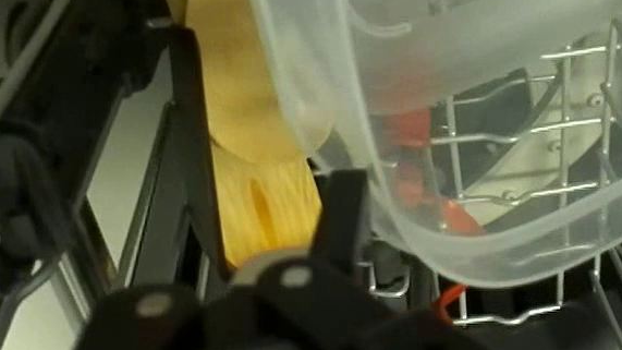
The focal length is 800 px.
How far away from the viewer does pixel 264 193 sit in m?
0.386

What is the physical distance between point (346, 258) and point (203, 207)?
21.8cm

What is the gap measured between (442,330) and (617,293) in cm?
37.1

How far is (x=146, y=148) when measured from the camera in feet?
1.226

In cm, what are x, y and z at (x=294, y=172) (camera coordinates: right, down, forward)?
(-0.6, -0.1, 37.5)

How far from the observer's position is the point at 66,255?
24.4cm

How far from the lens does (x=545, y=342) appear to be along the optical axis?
44.2cm

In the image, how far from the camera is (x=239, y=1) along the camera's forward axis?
1.049 feet

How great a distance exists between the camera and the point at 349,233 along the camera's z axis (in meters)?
0.130

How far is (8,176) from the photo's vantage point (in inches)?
8.27

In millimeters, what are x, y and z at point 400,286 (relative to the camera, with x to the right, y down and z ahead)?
(48, 58, 424)

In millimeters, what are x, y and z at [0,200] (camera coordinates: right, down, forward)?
(-73, 6, 209)

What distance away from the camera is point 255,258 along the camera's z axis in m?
0.406

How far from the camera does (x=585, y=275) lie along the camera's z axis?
0.443 meters
